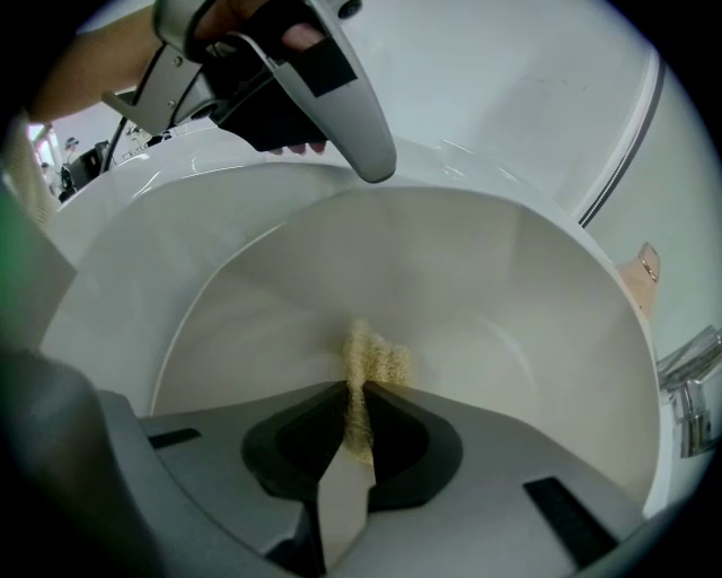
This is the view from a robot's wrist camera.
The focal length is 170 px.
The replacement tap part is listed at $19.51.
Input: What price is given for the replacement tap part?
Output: The replacement tap part is listed at $19.51.
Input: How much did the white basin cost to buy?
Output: Can't tell from the photo
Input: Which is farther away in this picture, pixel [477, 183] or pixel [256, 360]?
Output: pixel [477, 183]
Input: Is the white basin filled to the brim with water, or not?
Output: Not filled to the brim
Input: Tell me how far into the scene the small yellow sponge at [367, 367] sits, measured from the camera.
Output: 4.6 in
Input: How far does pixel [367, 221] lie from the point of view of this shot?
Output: 4.9 in
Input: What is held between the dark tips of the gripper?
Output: A yellowish, fuzzy-textured item
